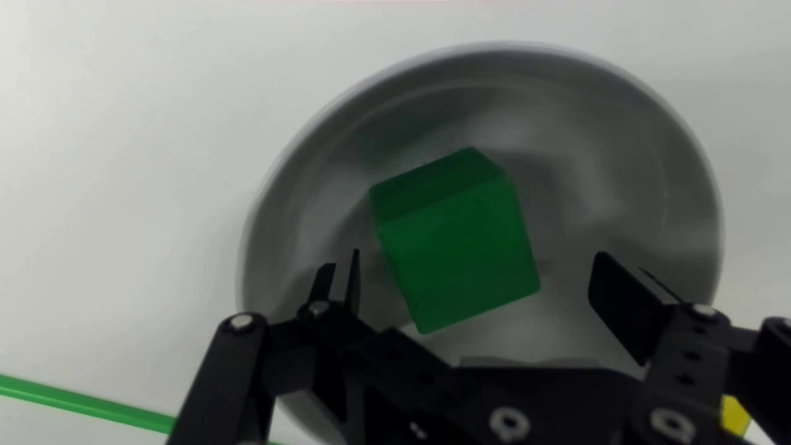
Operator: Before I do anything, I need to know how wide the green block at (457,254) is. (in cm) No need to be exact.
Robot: My estimate is 5 centimetres.
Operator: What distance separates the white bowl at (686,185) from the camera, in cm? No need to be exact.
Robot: 14 centimetres from the camera.
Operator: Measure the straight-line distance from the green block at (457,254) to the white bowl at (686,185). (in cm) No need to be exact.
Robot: I'd say 8 centimetres.
